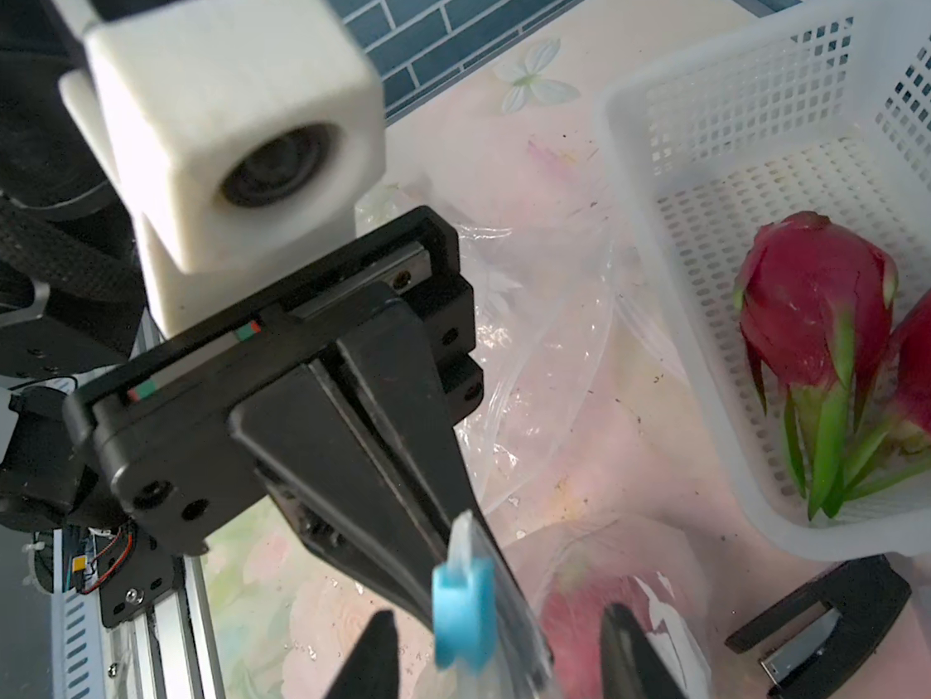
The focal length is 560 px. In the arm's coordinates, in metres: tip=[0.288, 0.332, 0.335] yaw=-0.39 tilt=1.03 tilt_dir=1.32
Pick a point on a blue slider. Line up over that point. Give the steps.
Blue slider: at (464, 608)
Going straight down, the gripper lands at: (487, 629)
Offset right in the image ≈ -0.002 m
Offset up in the image ≈ 0.002 m
Image right, in the arm's axes = (cos(yaw), sin(yaw)) = (cos(-0.39), sin(-0.39)) = (0.925, -0.380)
Image up, in the arm's axes = (-sin(yaw), cos(yaw)) = (0.380, 0.925)
Move = offset right × image right + offset up × image up = -0.002 × (0.925, -0.380) + 0.002 × (0.380, 0.925) = (-0.001, 0.003) m
Target = tip + move = (0.288, 0.332) + (-0.001, 0.003) = (0.287, 0.335) m
Length of the move = √((-0.001)² + 0.003²) = 0.003 m
Already lined up (within 0.02 m)? 0.003 < 0.02, so yes
